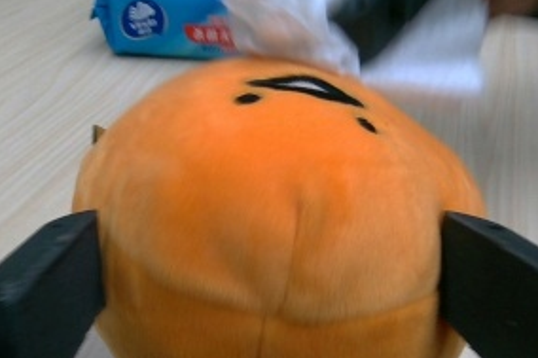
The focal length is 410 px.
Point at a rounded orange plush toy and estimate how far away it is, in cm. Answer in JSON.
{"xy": [271, 190], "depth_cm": 8.6}
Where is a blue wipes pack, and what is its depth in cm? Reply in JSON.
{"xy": [161, 16], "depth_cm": 29.9}
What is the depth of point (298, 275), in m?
0.079
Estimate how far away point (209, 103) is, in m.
0.090
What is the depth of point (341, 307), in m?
0.078
